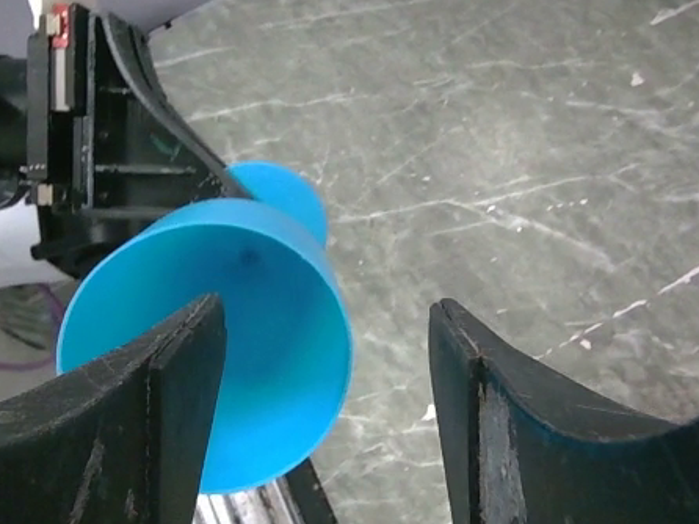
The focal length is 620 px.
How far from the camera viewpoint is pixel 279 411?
20.0 centimetres

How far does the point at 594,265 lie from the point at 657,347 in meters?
0.083

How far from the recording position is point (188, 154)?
0.312 meters

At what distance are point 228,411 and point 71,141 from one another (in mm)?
172

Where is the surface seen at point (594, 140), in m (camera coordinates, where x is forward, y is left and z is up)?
(0.569, -0.229, 0.114)

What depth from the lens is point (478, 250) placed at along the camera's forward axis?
0.561 meters

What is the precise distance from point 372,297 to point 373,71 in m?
0.236

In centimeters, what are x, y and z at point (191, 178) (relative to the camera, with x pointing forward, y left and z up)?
(31.3, 8.1, 4.3)

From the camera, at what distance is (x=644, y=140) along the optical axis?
56.1 centimetres

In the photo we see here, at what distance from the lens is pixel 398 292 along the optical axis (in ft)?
1.847

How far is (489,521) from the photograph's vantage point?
9.1 cm

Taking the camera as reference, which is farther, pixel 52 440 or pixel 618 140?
pixel 618 140

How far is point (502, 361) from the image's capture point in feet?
0.321

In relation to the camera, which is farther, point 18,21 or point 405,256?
point 18,21

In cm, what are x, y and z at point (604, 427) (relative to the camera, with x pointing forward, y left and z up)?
(6.6, -2.7, -1.7)

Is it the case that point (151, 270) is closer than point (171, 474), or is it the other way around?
point (171, 474)

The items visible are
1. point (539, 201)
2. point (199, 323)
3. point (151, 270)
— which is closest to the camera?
point (199, 323)

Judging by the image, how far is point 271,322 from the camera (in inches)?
8.66

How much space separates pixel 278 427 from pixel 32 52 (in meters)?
0.208

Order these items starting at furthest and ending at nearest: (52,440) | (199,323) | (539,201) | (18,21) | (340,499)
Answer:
1. (18,21)
2. (539,201)
3. (340,499)
4. (199,323)
5. (52,440)

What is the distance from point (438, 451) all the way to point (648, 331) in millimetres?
203

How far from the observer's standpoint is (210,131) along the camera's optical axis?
25.26 inches

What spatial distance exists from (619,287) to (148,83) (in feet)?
1.368
